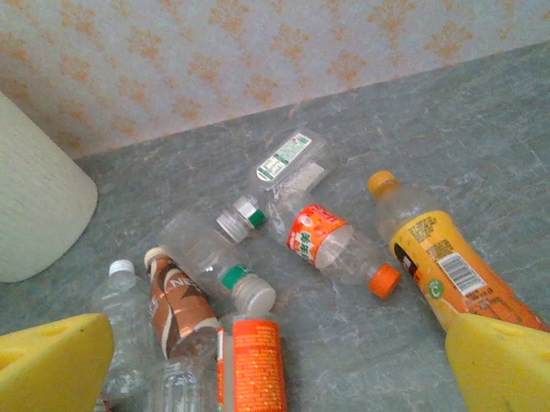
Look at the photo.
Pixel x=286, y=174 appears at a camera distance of 393 mm.
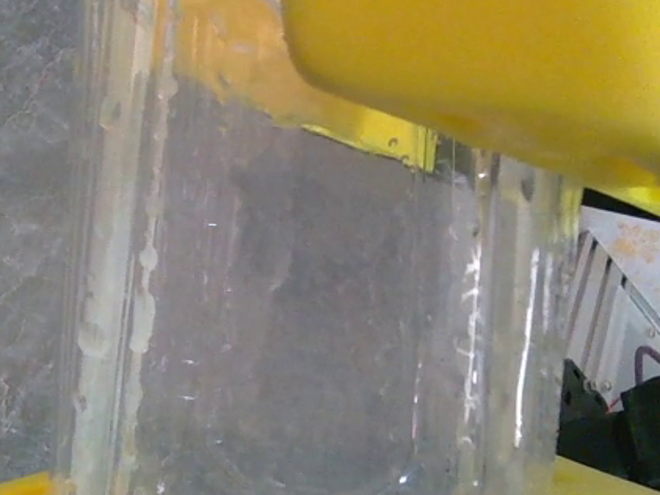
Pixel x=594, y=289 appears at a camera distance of 720 mm.
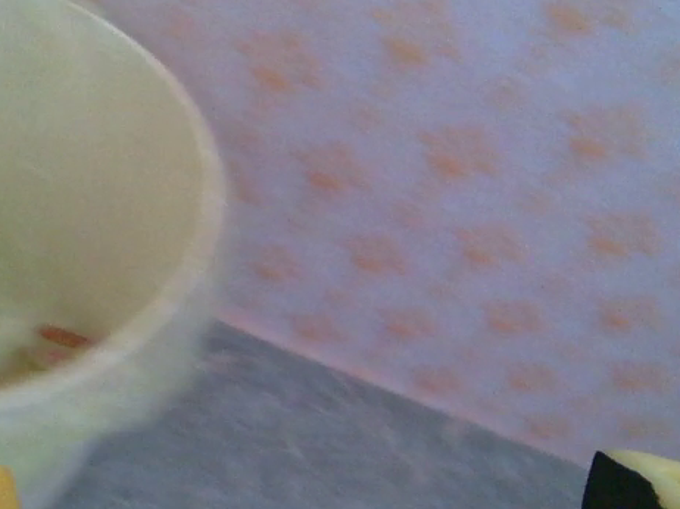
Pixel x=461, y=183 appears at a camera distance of 441 mm.
